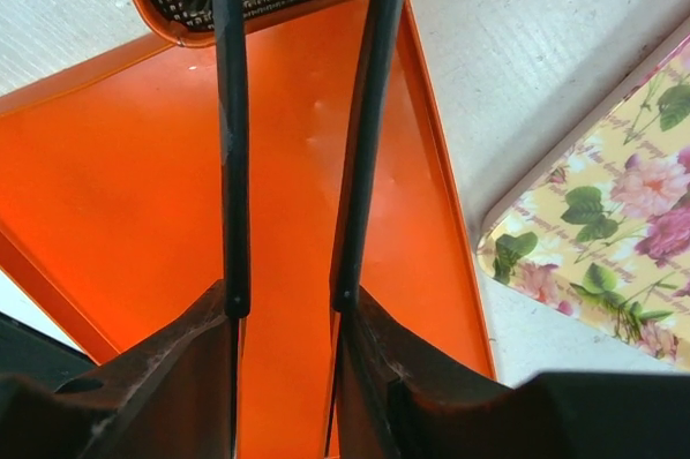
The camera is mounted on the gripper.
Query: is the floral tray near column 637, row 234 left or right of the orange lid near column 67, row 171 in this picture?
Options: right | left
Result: right
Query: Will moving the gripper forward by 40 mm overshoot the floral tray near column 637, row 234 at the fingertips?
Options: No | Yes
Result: No
